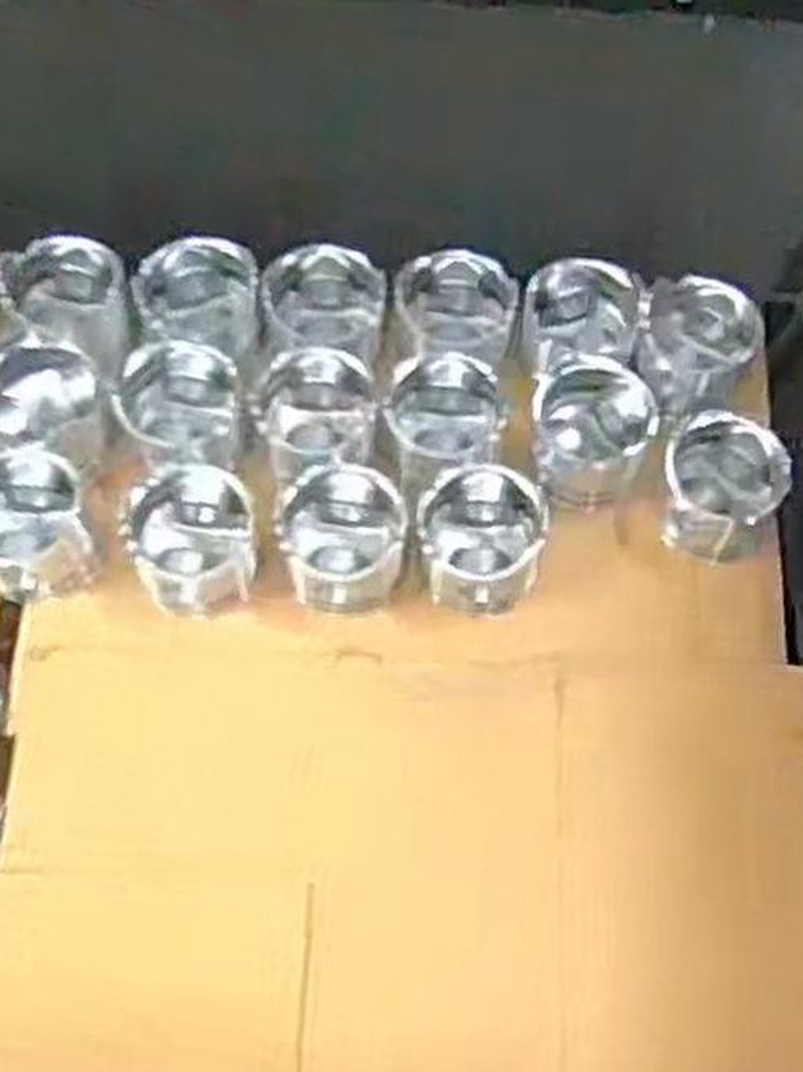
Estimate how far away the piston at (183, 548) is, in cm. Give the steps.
Opposite edges: (191, 463), (191, 615)
Real span ≈ 11.2 cm
Span in the image = 615 - 463 = 152 px
Focal length ≈ 1290 px
Distance = focal length · real span / span in the image = 1290 · 11.2 / 152 = 95.1 cm
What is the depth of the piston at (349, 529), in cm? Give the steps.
Opposite edges: (341, 464), (341, 612)
Real span ≈ 11.0 cm
Span in the image = 612 - 464 = 148 px
Distance = focal length · real span / span in the image = 1290 · 11.0 / 148 = 95.9 cm
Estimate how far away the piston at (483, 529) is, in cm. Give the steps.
Opposite edges: (482, 463), (482, 614)
Real span ≈ 11.2 cm
Span in the image = 614 - 463 = 151 px
Distance = focal length · real span / span in the image = 1290 · 11.2 / 151 = 95.7 cm
